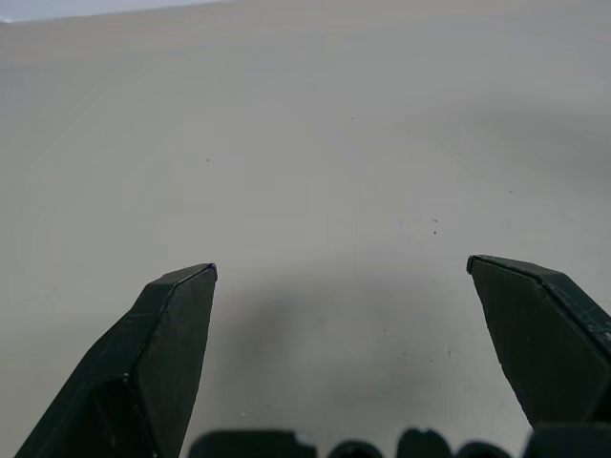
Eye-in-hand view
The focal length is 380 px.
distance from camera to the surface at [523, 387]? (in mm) 80 mm.
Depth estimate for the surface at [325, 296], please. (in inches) 6.8 in.
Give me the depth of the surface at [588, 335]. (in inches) 2.5 in.
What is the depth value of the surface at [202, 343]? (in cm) 9.1 cm.
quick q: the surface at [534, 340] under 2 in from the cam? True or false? False.
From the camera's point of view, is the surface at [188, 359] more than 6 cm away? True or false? True.
